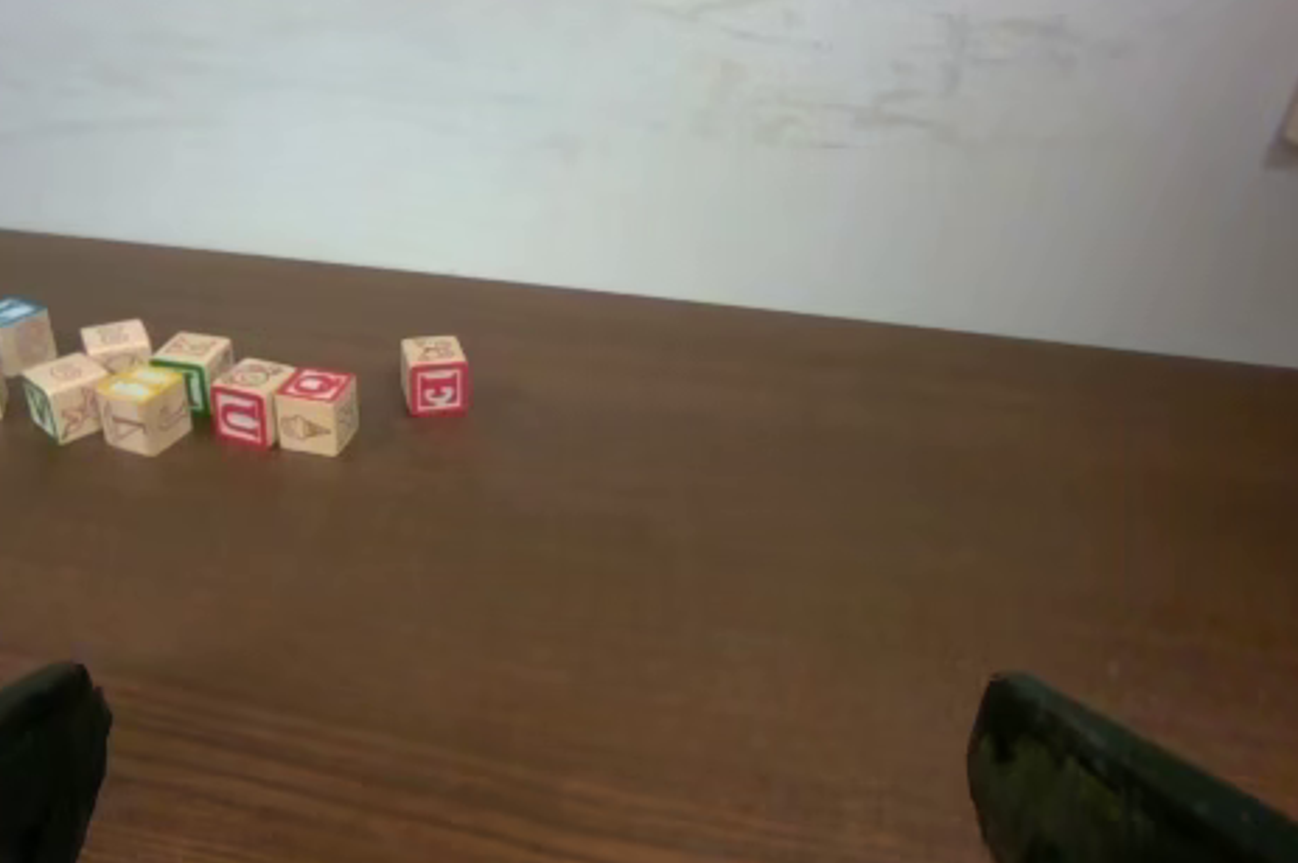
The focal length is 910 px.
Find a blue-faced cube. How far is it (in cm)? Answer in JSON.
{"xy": [9, 323], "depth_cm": 47.6}
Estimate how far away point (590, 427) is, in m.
0.466
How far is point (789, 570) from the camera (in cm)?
37.6
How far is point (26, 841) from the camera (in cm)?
8.2
